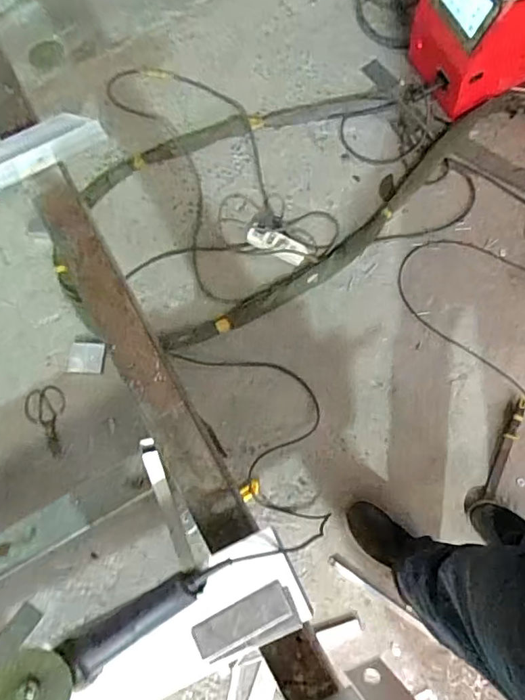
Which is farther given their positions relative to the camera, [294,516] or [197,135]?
[197,135]

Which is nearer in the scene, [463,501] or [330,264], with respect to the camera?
[463,501]

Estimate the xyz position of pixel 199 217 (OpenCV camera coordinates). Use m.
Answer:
(-0.174, -0.376, 1.618)

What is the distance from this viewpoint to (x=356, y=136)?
1685mm

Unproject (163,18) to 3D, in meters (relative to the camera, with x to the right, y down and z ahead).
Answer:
(-0.299, -1.043, 1.857)

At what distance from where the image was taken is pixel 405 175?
163.7 centimetres

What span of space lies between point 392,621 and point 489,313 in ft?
2.849

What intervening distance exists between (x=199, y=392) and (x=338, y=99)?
105.1 centimetres

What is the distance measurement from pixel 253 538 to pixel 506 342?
0.962m

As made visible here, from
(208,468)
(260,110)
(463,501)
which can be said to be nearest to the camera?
(208,468)

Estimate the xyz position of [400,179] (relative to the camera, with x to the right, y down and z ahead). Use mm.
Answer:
(429, -518, 1633)

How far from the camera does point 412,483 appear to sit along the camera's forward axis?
126.2 centimetres

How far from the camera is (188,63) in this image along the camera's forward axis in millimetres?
1802

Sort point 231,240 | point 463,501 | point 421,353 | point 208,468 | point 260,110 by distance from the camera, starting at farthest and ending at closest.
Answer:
point 260,110 > point 231,240 > point 421,353 > point 463,501 > point 208,468

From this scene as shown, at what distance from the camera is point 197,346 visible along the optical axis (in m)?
1.454

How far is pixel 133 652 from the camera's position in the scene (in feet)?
2.564

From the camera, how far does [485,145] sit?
164.8cm

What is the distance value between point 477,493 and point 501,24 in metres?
1.326

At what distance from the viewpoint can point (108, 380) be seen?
1.460 m

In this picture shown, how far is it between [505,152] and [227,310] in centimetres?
101.1

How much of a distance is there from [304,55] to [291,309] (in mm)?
918

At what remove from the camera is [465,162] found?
5.351 ft

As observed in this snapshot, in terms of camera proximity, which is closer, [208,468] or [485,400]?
[208,468]
